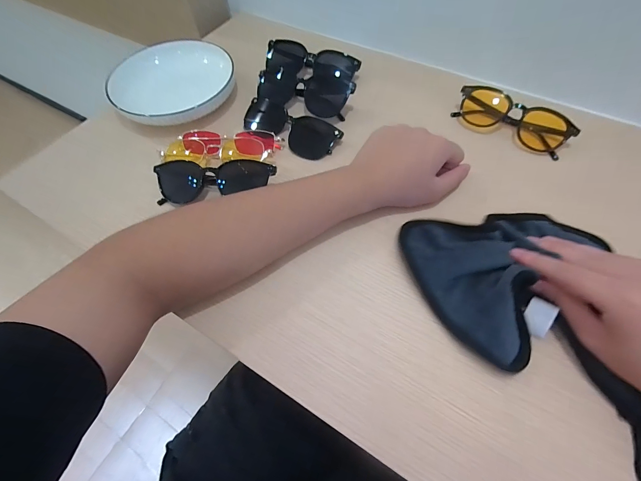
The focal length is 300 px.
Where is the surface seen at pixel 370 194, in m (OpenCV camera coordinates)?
(0.051, -0.047, 0.299)

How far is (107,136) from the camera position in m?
0.457

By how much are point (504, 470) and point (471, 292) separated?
0.134m

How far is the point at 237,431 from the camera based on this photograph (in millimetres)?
418

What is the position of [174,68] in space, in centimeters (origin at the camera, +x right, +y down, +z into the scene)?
(-20.6, -24.3, 41.7)

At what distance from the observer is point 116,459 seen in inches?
35.03

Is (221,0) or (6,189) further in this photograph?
(221,0)

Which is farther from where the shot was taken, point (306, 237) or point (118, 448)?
point (118, 448)

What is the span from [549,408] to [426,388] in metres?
0.094

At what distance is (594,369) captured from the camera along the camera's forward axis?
0.799 ft

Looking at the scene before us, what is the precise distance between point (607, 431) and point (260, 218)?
333 millimetres

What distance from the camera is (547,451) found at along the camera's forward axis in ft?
0.731

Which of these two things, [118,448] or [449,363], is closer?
[449,363]

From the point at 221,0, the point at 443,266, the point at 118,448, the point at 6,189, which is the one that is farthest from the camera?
the point at 118,448

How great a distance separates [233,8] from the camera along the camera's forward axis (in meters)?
0.557

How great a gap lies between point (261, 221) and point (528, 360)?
0.264m

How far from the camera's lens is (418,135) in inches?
11.98

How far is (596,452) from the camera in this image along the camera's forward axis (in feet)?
0.728

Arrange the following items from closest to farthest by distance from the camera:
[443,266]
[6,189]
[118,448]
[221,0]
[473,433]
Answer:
[473,433] → [443,266] → [6,189] → [221,0] → [118,448]

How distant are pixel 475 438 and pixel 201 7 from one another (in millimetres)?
737

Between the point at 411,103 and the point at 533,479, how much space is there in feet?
1.392

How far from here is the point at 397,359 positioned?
0.255 metres

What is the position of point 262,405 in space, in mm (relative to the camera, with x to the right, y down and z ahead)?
(-84, 240, 429)
